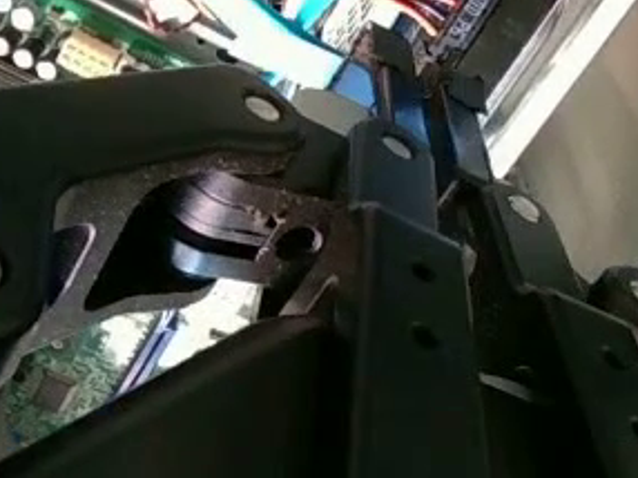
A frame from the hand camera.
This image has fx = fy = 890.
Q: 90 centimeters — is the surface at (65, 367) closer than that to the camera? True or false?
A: true
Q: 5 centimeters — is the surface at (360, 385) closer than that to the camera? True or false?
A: false
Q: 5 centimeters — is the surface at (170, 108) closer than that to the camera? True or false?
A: false
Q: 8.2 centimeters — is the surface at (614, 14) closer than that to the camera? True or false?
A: false
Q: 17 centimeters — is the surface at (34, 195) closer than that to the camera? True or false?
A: true
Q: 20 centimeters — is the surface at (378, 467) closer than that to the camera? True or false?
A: true
